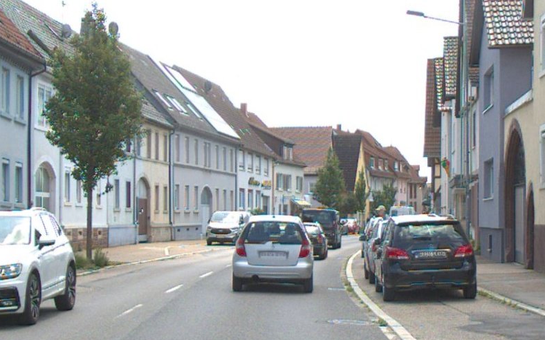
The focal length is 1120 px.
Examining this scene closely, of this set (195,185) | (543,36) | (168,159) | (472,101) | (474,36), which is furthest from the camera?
(195,185)

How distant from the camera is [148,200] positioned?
64.1 metres

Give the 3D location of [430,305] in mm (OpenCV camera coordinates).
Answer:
(2813, 2293, 19763)

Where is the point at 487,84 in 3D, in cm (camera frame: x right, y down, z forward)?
(757, -286, 3923)

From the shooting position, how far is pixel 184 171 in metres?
73.1

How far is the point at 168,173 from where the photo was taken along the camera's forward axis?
68.9m

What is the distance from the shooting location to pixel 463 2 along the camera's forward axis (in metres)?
47.3

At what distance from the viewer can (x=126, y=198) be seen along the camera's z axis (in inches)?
2304

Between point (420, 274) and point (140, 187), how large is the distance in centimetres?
4330

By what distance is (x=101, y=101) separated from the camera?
125 ft

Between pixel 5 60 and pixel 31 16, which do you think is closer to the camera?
pixel 5 60

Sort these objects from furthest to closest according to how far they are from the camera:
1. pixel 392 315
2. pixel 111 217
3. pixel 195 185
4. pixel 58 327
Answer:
pixel 195 185
pixel 111 217
pixel 392 315
pixel 58 327

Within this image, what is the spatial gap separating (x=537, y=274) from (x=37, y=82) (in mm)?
22387

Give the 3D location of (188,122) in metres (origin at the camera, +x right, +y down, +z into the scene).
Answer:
(-5.46, -2.93, 73.19)

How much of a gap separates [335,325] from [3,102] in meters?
24.8

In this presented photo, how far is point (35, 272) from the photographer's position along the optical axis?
53.5ft

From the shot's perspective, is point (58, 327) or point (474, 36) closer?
point (58, 327)

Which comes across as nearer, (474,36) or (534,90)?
(534,90)

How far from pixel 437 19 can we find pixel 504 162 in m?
7.96

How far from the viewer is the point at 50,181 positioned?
44811 millimetres

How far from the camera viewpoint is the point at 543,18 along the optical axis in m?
27.8

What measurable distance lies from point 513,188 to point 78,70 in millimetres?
14461

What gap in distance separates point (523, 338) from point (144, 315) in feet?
20.2
